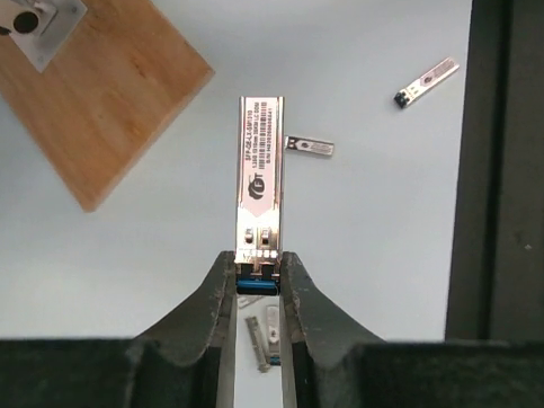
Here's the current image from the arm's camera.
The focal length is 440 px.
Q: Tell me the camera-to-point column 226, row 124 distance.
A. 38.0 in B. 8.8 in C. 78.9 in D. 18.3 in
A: D. 18.3 in
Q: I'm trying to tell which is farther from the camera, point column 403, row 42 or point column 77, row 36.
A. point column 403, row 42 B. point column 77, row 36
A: B. point column 77, row 36
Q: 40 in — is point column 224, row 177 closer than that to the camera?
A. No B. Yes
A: B. Yes
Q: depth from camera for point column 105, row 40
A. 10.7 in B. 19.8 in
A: B. 19.8 in
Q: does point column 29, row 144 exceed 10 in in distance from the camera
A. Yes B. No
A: A. Yes
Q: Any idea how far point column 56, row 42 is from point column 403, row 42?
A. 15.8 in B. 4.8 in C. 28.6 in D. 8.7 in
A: A. 15.8 in
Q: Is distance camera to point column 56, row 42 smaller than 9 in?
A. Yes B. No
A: B. No
